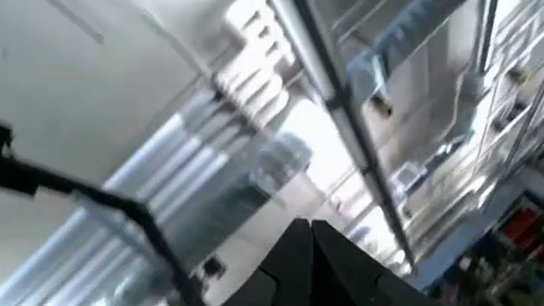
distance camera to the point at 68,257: 224.0 centimetres
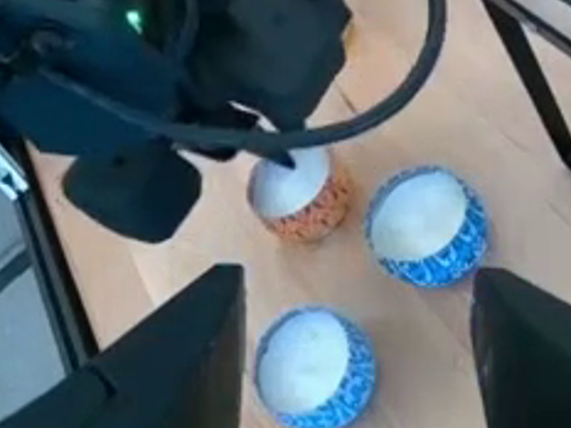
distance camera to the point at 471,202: 41.2 centimetres
